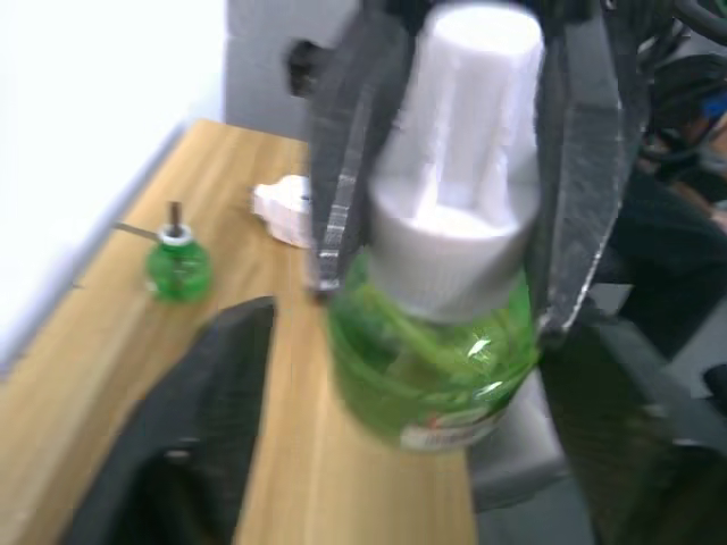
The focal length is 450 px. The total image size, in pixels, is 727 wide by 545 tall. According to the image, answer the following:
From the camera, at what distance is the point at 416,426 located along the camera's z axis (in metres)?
0.088

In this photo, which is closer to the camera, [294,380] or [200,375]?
[200,375]

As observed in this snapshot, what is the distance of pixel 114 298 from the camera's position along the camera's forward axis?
325 mm

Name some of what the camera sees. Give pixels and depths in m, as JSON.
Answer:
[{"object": "tabletop", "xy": [67, 375], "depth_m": 0.276}, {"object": "heater", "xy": [178, 270], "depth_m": 0.319}]

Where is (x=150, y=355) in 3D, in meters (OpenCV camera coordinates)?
(-0.142, 0.056, 0.298)

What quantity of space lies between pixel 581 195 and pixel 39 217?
1.007 feet

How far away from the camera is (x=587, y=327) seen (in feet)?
0.216

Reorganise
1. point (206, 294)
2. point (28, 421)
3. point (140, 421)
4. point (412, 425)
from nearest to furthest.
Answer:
1. point (140, 421)
2. point (412, 425)
3. point (28, 421)
4. point (206, 294)

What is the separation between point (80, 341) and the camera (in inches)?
11.61

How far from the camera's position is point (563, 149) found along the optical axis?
0.211ft

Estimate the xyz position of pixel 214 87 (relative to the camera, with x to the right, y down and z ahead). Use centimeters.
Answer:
(-19.9, -24.6, 59.3)

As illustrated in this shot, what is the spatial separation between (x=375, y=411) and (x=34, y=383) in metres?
0.276

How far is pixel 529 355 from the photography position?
7.3cm

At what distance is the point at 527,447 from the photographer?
363 millimetres

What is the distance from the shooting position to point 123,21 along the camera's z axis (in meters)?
0.329

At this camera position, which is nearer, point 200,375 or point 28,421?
point 200,375

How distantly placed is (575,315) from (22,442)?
29.6 centimetres
